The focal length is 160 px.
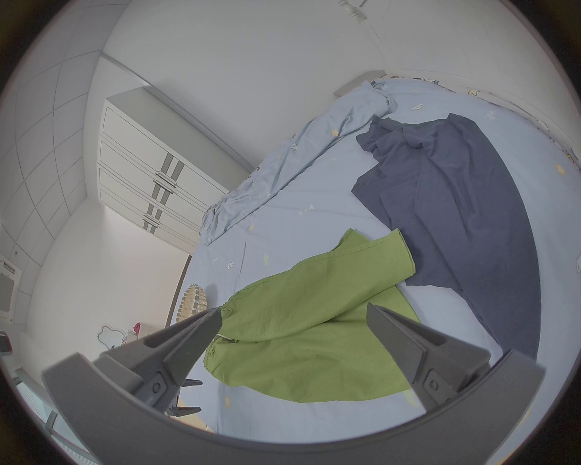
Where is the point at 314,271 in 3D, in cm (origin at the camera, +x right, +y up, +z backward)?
(5.1, -7.9, -30.9)

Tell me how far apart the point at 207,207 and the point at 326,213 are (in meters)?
1.453

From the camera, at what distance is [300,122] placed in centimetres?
132.0

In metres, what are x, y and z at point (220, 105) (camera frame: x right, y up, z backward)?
(-0.663, 1.208, -1.159)

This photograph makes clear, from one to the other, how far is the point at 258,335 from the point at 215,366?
0.536 ft

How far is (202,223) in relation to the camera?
1.195 meters

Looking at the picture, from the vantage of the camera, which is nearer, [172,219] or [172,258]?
[172,219]

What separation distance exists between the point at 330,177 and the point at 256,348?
0.514 meters

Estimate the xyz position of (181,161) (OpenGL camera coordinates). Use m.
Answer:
(-0.912, 0.599, -1.084)

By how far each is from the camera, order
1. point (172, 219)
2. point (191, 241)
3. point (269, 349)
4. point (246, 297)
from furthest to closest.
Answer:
point (191, 241)
point (172, 219)
point (246, 297)
point (269, 349)

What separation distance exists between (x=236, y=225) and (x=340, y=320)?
2.372 ft

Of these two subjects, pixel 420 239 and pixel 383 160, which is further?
pixel 383 160

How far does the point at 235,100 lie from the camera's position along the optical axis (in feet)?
3.727

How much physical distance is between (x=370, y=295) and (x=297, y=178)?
1.729 feet

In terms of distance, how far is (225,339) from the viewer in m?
0.352

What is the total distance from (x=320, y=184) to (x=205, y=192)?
4.142 feet

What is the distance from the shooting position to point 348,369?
0.184 m

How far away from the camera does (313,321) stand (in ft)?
0.801

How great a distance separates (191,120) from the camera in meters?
1.217

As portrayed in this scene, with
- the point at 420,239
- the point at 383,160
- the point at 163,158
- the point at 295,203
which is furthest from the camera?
the point at 163,158

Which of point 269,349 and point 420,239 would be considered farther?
point 269,349

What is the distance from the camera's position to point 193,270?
1.018 m

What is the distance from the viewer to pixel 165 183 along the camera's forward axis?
4.042ft
